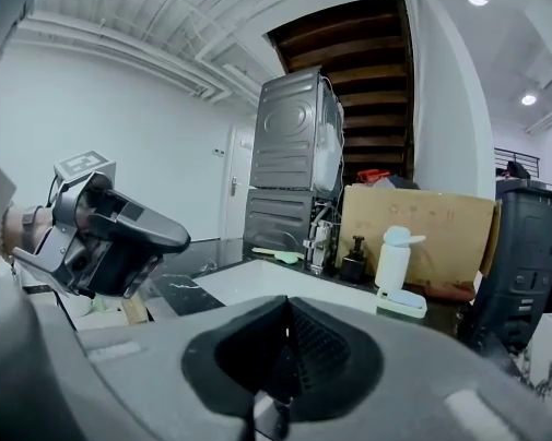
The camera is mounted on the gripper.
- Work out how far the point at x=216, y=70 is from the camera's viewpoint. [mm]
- 1590mm.
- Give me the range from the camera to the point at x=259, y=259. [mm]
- 679mm.
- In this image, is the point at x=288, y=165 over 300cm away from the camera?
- No.
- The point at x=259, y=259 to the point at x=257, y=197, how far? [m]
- 0.628m.
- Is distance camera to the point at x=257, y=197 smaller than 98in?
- Yes.
